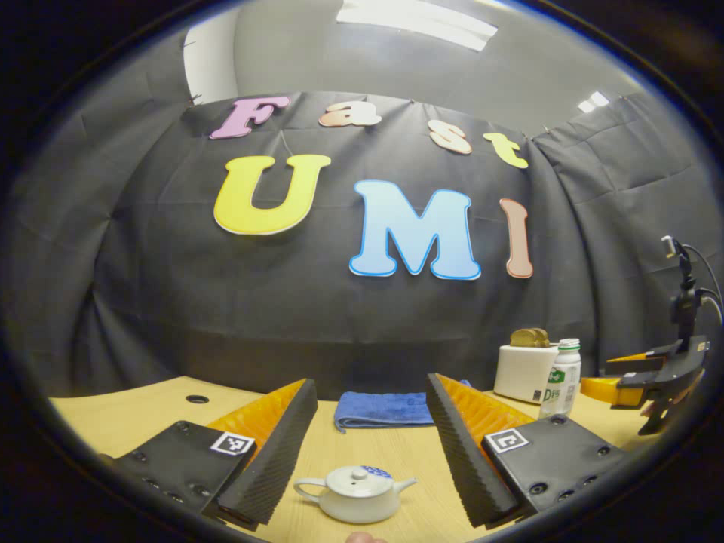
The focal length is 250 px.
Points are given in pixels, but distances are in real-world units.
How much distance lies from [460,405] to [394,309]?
1.644 ft

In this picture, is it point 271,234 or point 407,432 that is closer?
point 407,432

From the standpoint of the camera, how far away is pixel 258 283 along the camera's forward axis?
0.569 metres

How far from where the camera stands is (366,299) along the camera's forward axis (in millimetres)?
593

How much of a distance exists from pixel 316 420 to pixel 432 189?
79.7cm

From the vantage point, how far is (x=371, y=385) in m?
0.549

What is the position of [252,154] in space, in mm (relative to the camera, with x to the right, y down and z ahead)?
(-380, -460, 681)

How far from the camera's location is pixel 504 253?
27.06 inches

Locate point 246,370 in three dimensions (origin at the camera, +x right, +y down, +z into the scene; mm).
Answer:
(-301, 290, 526)

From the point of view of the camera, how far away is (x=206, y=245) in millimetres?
569

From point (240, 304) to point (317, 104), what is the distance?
97.0cm

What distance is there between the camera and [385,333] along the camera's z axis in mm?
577

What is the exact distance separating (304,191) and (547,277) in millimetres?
898

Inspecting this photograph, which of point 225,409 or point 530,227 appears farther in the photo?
point 530,227

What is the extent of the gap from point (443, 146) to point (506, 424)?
39.32 inches

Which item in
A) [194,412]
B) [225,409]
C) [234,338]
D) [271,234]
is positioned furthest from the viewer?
[271,234]

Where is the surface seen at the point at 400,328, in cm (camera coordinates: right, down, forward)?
(9.8, 16.2, 58.5)

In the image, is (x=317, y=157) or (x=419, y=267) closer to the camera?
(x=419, y=267)

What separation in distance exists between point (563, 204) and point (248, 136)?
56.08 inches

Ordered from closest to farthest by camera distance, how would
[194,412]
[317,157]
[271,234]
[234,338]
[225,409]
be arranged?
1. [194,412]
2. [225,409]
3. [234,338]
4. [271,234]
5. [317,157]

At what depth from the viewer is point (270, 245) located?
0.598 metres

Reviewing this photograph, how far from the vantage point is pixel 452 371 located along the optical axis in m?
0.574

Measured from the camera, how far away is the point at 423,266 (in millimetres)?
635
